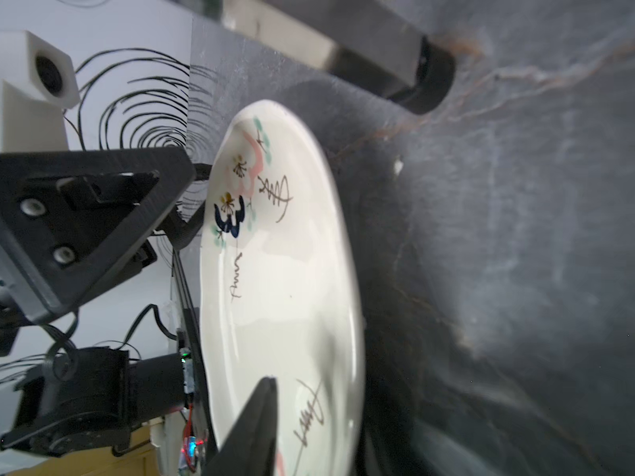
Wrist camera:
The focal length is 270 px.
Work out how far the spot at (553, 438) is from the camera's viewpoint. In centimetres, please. About 5.3 centimetres.
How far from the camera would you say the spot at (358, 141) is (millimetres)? The spot at (358, 141) sits about 99 millimetres away.
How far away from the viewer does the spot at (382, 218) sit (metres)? Depth: 0.090 metres.
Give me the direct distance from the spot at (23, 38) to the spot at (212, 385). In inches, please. It comes to 8.9 inches.
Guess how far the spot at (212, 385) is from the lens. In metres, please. It's 0.199 metres away.
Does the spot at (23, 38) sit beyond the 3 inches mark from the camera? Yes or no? Yes.
